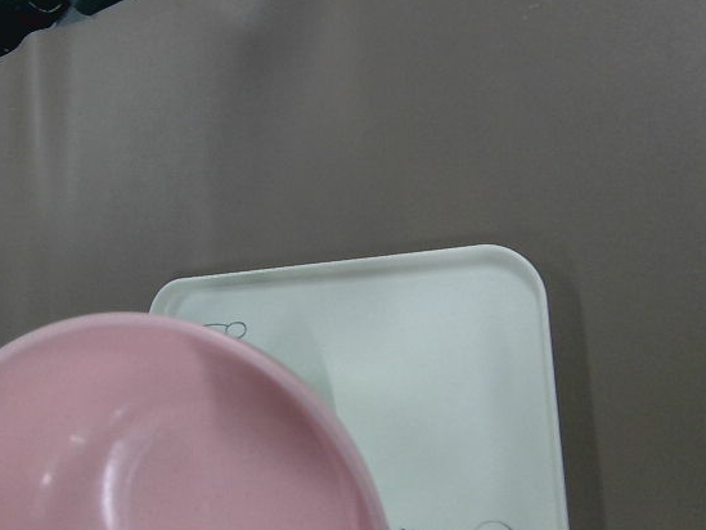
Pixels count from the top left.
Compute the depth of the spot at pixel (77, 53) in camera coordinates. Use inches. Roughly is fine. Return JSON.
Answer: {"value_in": 23}
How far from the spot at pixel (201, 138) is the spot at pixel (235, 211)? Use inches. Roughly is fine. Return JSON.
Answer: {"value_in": 3}
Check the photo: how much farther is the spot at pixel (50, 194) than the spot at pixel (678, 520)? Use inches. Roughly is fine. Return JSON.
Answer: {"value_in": 11}
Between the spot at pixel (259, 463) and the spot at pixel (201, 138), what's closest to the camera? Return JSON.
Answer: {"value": "spot at pixel (259, 463)"}
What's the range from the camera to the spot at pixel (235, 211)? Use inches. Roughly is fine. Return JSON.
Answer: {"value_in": 18}
